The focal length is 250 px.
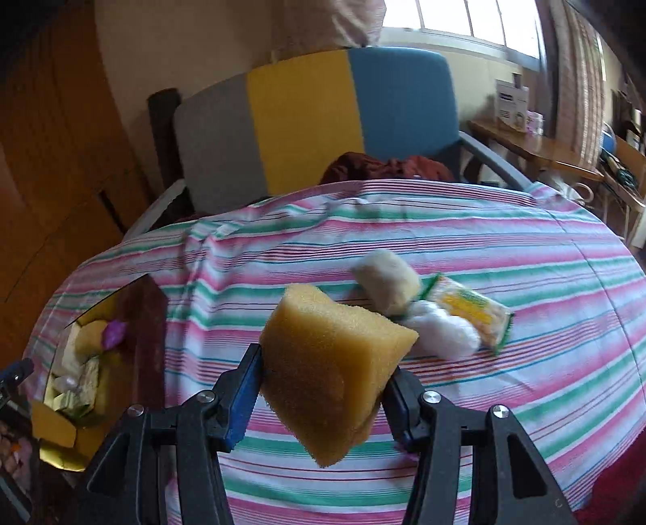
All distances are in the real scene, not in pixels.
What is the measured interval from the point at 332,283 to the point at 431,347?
141 millimetres

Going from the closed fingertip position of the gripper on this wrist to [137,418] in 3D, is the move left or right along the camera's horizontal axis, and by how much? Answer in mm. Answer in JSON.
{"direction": "left", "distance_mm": 61}

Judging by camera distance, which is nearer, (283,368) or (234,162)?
(283,368)

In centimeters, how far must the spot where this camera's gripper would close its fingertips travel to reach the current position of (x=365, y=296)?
16.0

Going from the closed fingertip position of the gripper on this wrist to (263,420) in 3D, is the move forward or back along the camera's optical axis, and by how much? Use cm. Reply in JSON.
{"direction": "forward", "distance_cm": 6.5}

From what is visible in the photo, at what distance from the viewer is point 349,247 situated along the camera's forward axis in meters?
0.340

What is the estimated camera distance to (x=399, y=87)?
0.623 m

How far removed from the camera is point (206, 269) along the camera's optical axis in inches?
13.49

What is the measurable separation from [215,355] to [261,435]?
105 millimetres

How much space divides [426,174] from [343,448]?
69.4cm

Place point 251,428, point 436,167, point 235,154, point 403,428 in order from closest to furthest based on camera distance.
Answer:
point 403,428 → point 251,428 → point 436,167 → point 235,154

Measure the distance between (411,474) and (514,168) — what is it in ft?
2.497

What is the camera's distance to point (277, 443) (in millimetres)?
178

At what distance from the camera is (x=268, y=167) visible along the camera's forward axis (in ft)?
2.776

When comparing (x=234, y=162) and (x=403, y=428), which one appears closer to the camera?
(x=403, y=428)

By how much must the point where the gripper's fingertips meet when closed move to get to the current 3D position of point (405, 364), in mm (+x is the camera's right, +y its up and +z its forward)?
(82, -40, 85)

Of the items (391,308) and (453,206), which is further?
(453,206)

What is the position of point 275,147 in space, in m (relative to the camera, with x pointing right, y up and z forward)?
(-0.154, 0.491, 0.798)

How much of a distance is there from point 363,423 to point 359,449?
116 mm

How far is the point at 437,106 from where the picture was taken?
2.086 feet

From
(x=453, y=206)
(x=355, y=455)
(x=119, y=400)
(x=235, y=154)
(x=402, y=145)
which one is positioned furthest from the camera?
(x=235, y=154)

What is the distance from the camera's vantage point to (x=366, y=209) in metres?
0.364

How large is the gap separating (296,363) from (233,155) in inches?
37.57

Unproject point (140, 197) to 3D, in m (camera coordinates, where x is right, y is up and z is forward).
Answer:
(-1.036, 0.497, 1.117)

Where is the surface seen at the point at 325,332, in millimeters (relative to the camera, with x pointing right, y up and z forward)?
(3, -19, 92)

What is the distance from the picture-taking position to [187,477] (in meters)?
0.040

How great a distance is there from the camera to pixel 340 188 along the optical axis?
1.427ft
